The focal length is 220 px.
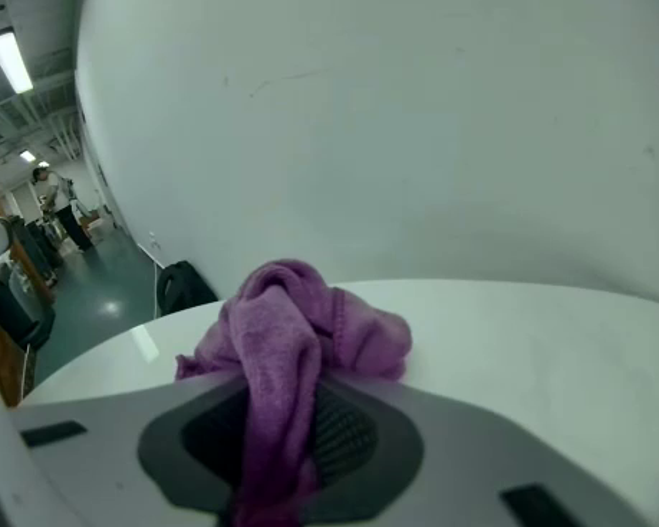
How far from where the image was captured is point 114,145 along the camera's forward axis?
811 mm

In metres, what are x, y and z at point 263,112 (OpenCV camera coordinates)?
(-0.090, -0.223, 0.267)

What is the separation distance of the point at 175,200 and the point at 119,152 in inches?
31.24

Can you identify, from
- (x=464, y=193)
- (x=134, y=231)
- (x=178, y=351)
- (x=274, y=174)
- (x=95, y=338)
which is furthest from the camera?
(x=134, y=231)

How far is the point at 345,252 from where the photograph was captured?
32.7 centimetres

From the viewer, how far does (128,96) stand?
0.458 metres

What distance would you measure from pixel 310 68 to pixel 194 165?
0.390 m

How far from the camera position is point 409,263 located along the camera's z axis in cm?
27.7

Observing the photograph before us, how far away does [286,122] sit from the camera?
26.0cm

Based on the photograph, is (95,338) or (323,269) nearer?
(323,269)

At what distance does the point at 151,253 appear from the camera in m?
1.489

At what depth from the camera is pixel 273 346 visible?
0.082m

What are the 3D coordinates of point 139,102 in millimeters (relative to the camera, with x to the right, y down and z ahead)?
(-593, -533, 431)

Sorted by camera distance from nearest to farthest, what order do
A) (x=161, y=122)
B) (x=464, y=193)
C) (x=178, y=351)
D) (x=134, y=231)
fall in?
(x=178, y=351) → (x=464, y=193) → (x=161, y=122) → (x=134, y=231)

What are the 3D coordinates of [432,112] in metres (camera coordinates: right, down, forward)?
(0.104, -0.141, 0.177)

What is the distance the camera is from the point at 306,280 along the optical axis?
10.6 cm

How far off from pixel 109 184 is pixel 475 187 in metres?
2.763

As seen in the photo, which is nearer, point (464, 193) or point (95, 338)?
point (464, 193)

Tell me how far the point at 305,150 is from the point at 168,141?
18.99 inches

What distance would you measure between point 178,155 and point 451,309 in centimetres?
65.8

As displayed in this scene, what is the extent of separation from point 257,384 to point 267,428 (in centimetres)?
2.4

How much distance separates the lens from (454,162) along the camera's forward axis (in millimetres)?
193
